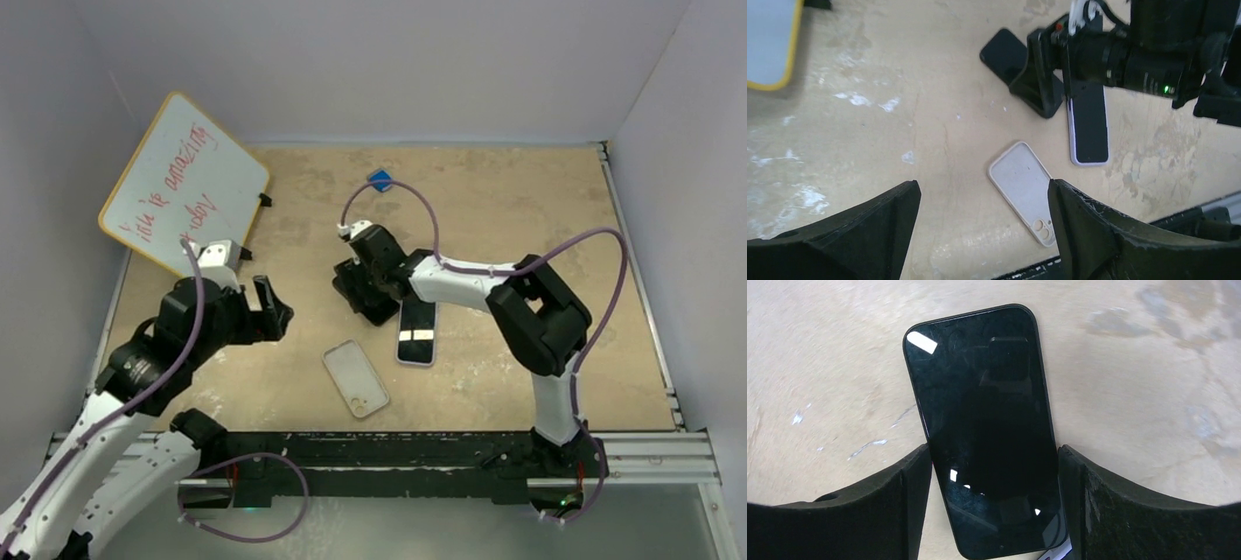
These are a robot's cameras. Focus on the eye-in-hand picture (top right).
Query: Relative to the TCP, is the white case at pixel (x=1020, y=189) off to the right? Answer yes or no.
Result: yes
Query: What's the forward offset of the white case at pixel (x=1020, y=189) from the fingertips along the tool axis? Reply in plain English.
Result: The approach-axis offset between the TCP and the white case at pixel (x=1020, y=189) is 114 millimeters.
